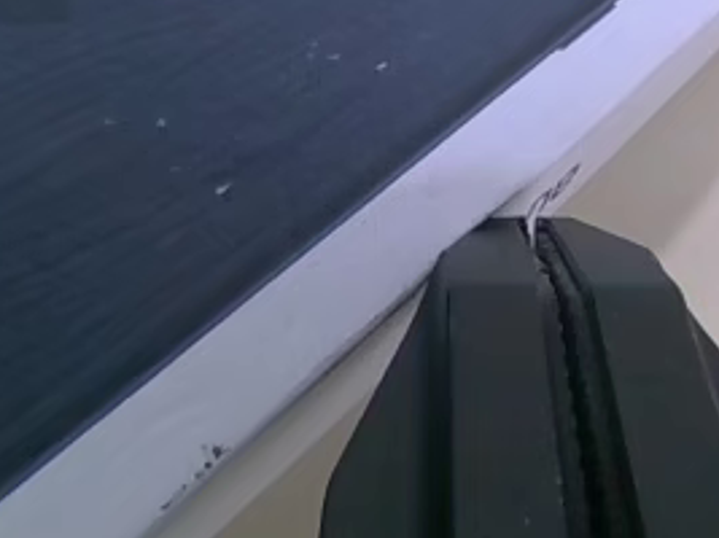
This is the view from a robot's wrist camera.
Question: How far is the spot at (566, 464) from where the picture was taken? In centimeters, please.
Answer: 6.6 cm

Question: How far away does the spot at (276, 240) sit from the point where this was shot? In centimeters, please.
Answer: 9.0 cm

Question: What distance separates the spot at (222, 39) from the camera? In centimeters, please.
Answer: 9.7 cm

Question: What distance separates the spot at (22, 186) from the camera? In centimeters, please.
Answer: 8.8 cm

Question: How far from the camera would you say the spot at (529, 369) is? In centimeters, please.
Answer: 7.2 cm

